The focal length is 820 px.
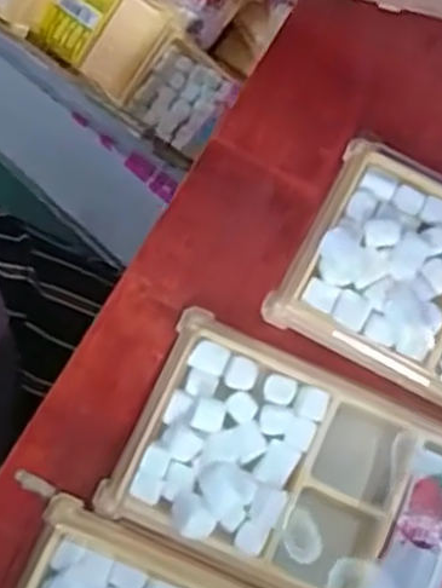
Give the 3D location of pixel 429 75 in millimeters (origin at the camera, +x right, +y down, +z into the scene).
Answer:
(85, -90, 327)

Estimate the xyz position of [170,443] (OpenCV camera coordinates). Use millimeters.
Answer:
(-18, 52, 290)

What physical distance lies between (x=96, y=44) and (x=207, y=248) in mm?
285

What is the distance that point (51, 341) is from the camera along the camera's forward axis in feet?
1.61

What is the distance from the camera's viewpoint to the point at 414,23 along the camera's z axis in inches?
12.93

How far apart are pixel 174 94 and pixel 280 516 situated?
345 millimetres

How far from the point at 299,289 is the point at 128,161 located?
1.471ft

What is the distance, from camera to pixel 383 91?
12.94 inches

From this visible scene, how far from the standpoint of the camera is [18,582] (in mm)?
298

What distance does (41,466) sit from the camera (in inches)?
12.03

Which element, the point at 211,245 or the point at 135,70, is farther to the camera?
the point at 135,70

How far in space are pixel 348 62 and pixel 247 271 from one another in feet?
0.32

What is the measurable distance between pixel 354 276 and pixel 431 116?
77 mm

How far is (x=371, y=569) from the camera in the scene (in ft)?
0.94

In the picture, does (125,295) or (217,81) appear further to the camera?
(217,81)

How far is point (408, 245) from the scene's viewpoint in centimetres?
29.6

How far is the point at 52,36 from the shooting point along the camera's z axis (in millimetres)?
554

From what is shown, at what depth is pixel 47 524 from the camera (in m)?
0.30

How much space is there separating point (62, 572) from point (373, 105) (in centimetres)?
21.1

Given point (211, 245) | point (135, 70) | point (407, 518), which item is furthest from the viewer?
point (135, 70)

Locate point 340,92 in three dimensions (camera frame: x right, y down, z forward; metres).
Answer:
(0.049, -0.083, 0.329)

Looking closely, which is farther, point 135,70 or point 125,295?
point 135,70

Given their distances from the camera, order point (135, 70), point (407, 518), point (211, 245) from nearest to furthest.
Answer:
point (407, 518) < point (211, 245) < point (135, 70)
